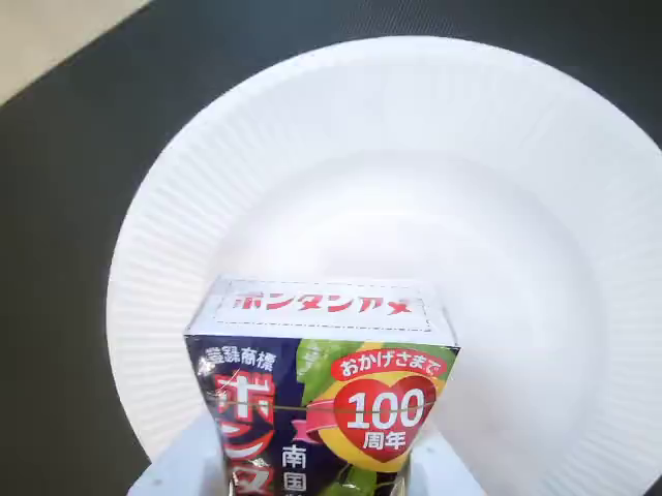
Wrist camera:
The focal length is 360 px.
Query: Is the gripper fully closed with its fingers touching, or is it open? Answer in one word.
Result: Open
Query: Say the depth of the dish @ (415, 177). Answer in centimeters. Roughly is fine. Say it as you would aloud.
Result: thirteen centimetres
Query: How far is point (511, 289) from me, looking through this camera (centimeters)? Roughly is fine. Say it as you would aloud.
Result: fourteen centimetres
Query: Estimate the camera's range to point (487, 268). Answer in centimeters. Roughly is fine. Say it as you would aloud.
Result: fourteen centimetres
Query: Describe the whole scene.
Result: A small box with Japanese writing, a red heart and green leaves on a dark blue and yellow front is at the bottom of the view, between the gripper's pale fingers. Behind it is a round white plate with a ridged rim. The plate rests on a dark surface, with a beige area in the top left corner.
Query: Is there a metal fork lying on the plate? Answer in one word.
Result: No
